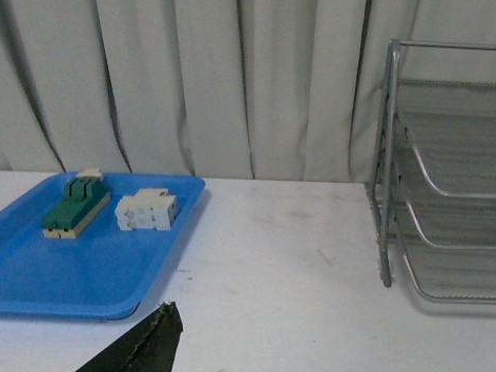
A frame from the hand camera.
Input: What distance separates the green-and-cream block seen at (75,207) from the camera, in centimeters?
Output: 61.2
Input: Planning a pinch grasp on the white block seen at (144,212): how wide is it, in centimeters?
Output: 8.8
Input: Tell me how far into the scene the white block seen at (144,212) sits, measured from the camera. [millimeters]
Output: 605
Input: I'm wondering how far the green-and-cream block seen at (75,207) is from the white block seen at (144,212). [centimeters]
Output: 10.6
